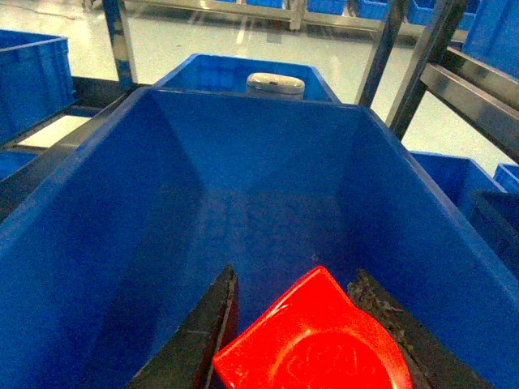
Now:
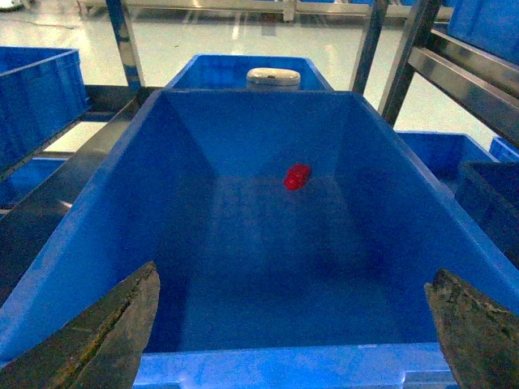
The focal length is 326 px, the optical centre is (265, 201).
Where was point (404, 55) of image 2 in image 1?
[416, 71]
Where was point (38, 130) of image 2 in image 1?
[11, 120]
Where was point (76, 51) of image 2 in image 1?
[65, 39]
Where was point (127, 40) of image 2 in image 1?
[121, 33]
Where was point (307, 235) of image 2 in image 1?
[302, 265]
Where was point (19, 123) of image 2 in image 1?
out of view
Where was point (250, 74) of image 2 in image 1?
[250, 79]
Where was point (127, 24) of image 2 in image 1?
[122, 17]
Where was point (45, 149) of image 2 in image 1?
[19, 142]
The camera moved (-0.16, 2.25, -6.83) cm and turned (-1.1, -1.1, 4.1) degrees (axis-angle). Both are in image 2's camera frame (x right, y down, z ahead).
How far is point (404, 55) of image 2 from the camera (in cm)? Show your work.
In image 1: (416, 71)
Lens distortion: small
Corrected for the turn = (416, 71) rotated by (1.1, 1.1, -4.1) degrees = (415, 52)
Parallax in x = 415 - 404 = 11 px
Pixels from centre = 415 - 265 = 150 px
Depth = (focal length * move right - pixels from centre * move ahead) / parallax = (326 * (-0.16) - 150 * (-6.83)) / 11 = (-52.16 - (-1024.5)) / 11 = 972.34 / 11 = 88.4 cm
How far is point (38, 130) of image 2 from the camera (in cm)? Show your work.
In image 1: (11, 120)
Lens distortion: small
Corrected for the turn = (11, 120) rotated by (1.1, 1.1, -4.1) degrees = (15, 133)
Parallax in x = 15 - 38 = -23 px
Pixels from centre = 15 - 265 = -250 px
Depth = (focal length * move right - pixels from centre * move ahead) / parallax = (326 * (-0.16) - (-250) * (-6.83)) / (-23) = (-52.16 - 1707.5) / (-23) = -1759.66 / (-23) = 76.5 cm
